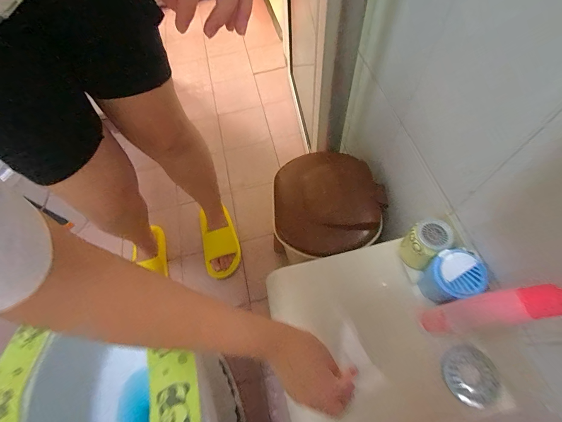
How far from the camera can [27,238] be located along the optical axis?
0.608 feet

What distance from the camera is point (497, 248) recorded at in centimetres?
38.9

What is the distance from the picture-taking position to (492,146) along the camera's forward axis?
0.38 meters

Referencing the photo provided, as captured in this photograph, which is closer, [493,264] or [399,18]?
[493,264]

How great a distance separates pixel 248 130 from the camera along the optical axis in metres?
1.22

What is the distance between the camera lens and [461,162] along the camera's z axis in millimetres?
426

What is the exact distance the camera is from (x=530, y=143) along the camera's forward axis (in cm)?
33.0

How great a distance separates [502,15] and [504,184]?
20.1 cm

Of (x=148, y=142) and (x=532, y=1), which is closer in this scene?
(x=532, y=1)

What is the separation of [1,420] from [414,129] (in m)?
0.83

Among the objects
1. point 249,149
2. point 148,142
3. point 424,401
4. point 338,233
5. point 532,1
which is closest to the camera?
point 532,1

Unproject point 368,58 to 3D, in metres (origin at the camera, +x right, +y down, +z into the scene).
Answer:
(0.196, -0.341, 0.622)

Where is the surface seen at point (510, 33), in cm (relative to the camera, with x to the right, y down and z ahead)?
(26.4, -20.4, 31.9)

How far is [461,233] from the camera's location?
44.4 centimetres

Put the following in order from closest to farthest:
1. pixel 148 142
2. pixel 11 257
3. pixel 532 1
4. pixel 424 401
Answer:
pixel 11 257 → pixel 532 1 → pixel 424 401 → pixel 148 142

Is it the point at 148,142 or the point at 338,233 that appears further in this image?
the point at 338,233

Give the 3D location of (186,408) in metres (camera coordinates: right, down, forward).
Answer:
(-0.139, 0.291, 0.408)

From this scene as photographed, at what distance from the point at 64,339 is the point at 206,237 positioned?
429 mm

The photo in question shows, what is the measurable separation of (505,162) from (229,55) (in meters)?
1.37

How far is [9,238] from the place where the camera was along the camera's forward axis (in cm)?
17.6

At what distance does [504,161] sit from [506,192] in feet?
0.14

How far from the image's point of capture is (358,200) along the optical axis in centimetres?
64.5

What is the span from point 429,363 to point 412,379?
3.8cm
